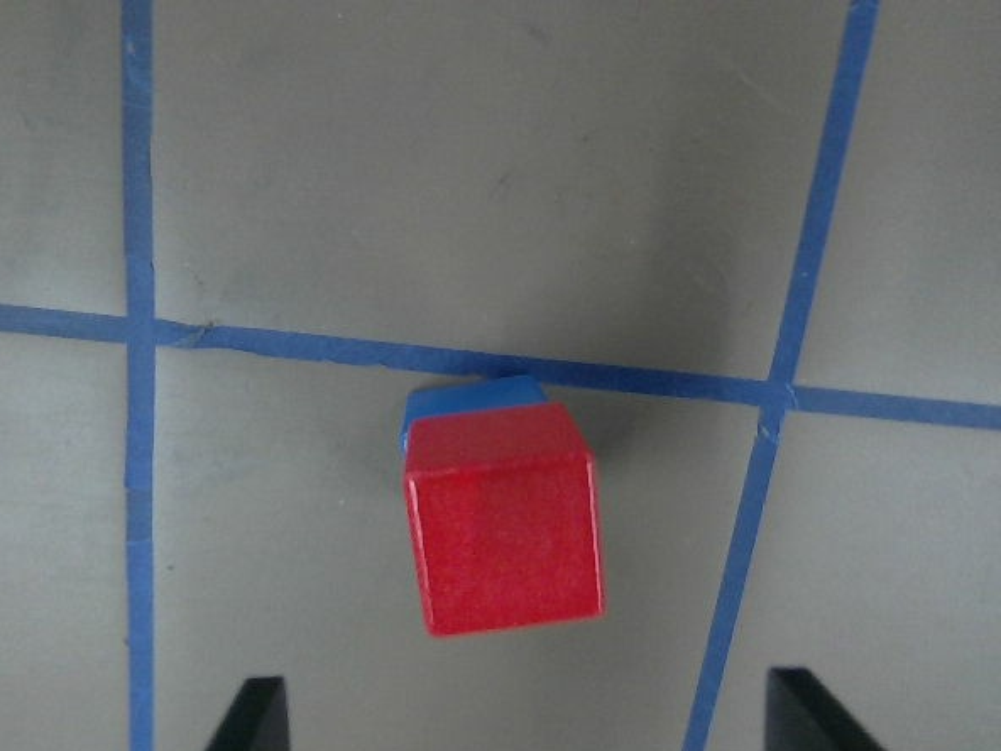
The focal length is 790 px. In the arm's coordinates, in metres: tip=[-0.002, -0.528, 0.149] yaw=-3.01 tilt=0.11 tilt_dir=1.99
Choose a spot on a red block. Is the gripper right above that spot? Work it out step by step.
Red block: at (499, 481)
Going straight down, the gripper lands at: (501, 582)
Gap right in the picture: about 0.000 m
Gap up in the picture: about 0.029 m
Picture right, in the arm's axes = (cos(yaw), sin(yaw)) = (cos(-3.01), sin(-3.01)) = (-0.991, -0.131)
Picture up, in the arm's axes = (-sin(yaw), cos(yaw)) = (0.131, -0.991)
Move = gap right * picture right + gap up * picture up = 0.000 * (-0.991, -0.131) + 0.029 * (0.131, -0.991) = (0.004, -0.029) m
Target = tip + move = (-0.002, -0.528) + (0.004, -0.029) = (0.002, -0.557) m
Distance to move = sqrt(0.004^2 + (-0.029)^2) = 0.029 m
Lined up (within 0.02 m)? 0.029 >= 0.02, so no
